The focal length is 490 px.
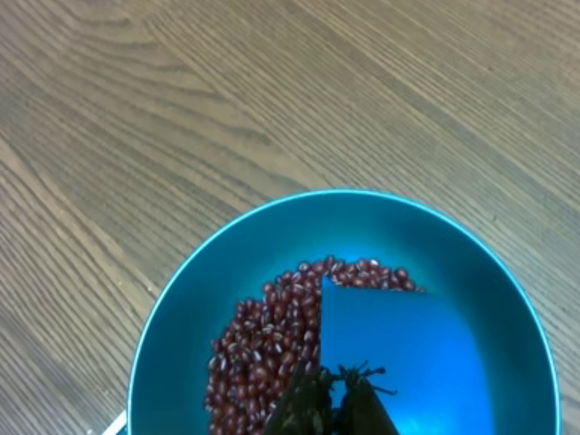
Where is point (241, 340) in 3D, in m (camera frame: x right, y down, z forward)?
(-0.023, 0.061, 0.245)

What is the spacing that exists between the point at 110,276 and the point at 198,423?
0.419 feet

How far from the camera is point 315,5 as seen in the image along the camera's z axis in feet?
1.19

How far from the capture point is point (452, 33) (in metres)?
0.34

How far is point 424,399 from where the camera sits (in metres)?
0.12

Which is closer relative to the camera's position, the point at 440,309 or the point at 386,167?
the point at 440,309

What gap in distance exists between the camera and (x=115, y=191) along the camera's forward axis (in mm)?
339

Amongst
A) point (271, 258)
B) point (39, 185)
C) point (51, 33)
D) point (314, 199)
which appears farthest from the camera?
point (51, 33)

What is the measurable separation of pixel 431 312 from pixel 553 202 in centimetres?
20.6

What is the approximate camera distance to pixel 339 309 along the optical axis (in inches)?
5.67

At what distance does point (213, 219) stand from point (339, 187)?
0.09 m

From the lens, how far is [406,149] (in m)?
0.32

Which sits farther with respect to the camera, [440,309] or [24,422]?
[24,422]

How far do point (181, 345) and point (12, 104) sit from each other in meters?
0.25

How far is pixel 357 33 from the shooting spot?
13.83 inches

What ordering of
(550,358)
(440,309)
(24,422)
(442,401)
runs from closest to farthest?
(442,401), (440,309), (550,358), (24,422)

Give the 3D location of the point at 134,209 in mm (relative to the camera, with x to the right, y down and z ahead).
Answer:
(-101, -5, 333)

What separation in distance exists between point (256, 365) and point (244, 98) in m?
0.19

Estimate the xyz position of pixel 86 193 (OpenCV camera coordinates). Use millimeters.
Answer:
(-134, -16, 341)

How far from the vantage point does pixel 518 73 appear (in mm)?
327

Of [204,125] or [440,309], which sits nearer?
[440,309]

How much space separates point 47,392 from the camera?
1.008 feet

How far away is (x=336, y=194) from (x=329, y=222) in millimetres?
25
